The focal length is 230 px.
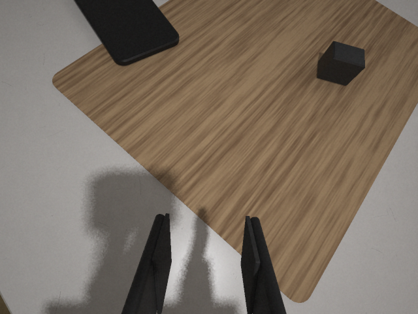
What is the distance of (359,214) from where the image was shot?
0.701ft

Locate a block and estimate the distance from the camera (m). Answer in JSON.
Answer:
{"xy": [340, 63], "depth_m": 0.239}

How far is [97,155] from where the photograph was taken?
0.669 ft

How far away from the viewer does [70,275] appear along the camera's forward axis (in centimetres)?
17.0

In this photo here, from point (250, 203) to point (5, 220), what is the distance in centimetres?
19.3

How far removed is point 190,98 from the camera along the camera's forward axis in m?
0.235

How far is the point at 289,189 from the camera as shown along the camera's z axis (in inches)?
8.38

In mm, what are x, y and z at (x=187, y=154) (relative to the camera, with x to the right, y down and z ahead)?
(-19, -2, 213)

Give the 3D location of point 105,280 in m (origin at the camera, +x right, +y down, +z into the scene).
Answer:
(-0.076, 0.090, 0.172)

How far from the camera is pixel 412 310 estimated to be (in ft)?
0.623

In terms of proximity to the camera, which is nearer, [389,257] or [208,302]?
[208,302]

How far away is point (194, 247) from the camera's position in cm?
18.7

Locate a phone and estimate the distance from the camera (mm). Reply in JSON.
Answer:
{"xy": [129, 28], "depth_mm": 247}

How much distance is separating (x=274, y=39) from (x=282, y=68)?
4.3 centimetres

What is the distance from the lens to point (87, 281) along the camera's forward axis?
17.0 centimetres

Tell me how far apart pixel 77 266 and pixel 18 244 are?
1.82 inches

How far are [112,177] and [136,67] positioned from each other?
11.8 centimetres

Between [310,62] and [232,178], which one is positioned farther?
[310,62]

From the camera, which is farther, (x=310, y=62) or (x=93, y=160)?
(x=310, y=62)
